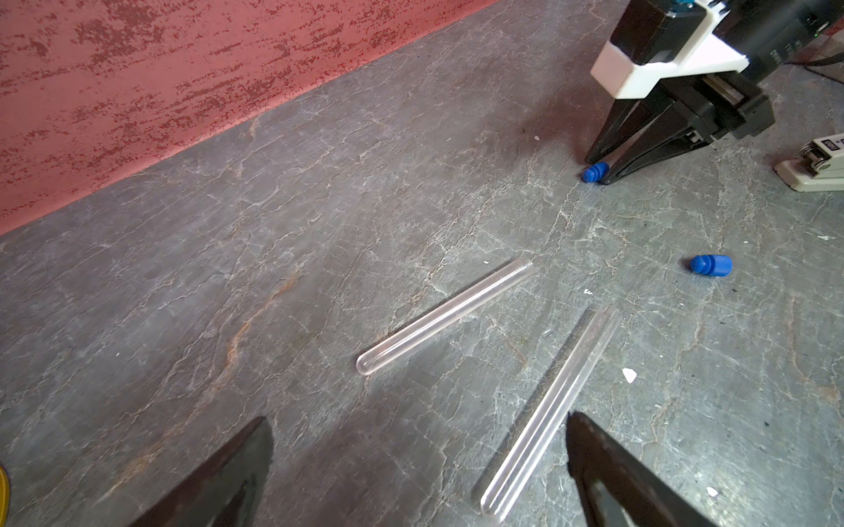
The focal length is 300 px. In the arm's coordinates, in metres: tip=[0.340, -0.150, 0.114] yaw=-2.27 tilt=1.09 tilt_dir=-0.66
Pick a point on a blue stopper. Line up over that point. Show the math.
Blue stopper: at (707, 264)
Going straight down, the gripper lands at: (432, 456)
Error right in the picture ~ 0.217 m
Error up in the picture ~ 0.116 m
Picture right, in the arm's axes = (cos(yaw), sin(yaw)) = (cos(-2.27), sin(-2.27)) = (-0.644, -0.765)
Picture up, in the arm's axes = (-sin(yaw), cos(yaw)) = (0.765, -0.644)
Move = error right * picture right + error up * picture up = 0.217 * (-0.644, -0.765) + 0.116 * (0.765, -0.644) = (-0.051, -0.241) m
Goal = tip + move = (0.340, -0.150) + (-0.051, -0.241) = (0.289, -0.391) m
Distance to move = sqrt((-0.051)**2 + (-0.241)**2) = 0.246 m
Lined up already (within 0.02 m)? 0.246 >= 0.02, so no
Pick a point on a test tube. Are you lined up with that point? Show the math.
Test tube: at (438, 319)
Going straight down, the gripper lands at: (432, 456)
Error right in the picture ~ 0.007 m
Error up in the picture ~ 0.084 m
Picture right, in the arm's axes = (cos(yaw), sin(yaw)) = (cos(-2.27), sin(-2.27)) = (-0.644, -0.765)
Picture up, in the arm's axes = (-sin(yaw), cos(yaw)) = (0.765, -0.644)
Move = error right * picture right + error up * picture up = 0.007 * (-0.644, -0.765) + 0.084 * (0.765, -0.644) = (0.060, -0.059) m
Goal = tip + move = (0.340, -0.150) + (0.060, -0.059) = (0.400, -0.209) m
Distance to move = sqrt(0.060**2 + (-0.059)**2) = 0.084 m
Lined up (within 0.02 m)? 0.084 >= 0.02, so no
